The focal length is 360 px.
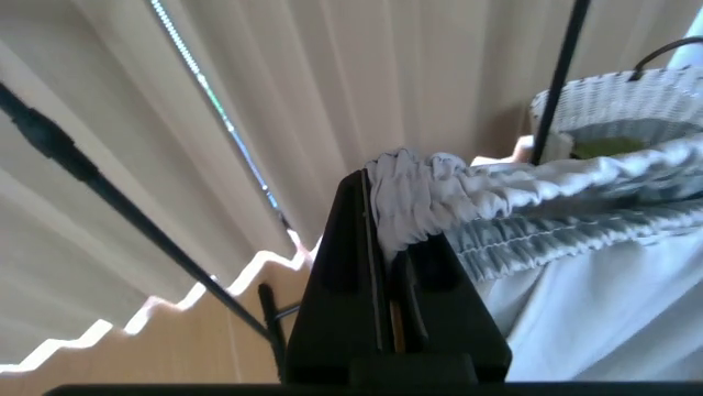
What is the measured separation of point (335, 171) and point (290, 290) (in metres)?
0.41

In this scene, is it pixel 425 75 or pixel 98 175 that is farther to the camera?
pixel 425 75

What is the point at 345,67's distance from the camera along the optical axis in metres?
0.78

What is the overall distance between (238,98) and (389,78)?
328 millimetres

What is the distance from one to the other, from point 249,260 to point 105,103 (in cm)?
61.9

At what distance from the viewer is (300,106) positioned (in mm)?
798

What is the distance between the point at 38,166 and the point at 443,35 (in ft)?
2.85

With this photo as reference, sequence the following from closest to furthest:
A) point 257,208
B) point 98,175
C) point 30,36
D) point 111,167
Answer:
point 98,175
point 30,36
point 111,167
point 257,208

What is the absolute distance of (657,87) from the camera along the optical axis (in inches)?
29.73

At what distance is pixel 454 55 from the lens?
2.734ft

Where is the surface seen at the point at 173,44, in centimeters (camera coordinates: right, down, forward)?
(-29.6, -25.9, 61.5)

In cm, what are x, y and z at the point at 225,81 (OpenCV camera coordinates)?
(-23.3, -22.0, 69.7)

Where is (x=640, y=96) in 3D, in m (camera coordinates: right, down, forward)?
(0.644, -0.216, 0.774)

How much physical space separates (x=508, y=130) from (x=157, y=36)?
3.075 feet

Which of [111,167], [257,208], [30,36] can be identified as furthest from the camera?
[257,208]

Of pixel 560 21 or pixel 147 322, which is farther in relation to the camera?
pixel 147 322

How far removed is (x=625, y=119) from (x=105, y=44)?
108.4 centimetres

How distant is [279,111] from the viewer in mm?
804

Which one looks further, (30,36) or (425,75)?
(425,75)

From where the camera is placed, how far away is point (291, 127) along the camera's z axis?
0.84 m

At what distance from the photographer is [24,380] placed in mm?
1092

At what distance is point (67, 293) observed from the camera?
955mm

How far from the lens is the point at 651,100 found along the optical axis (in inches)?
30.72
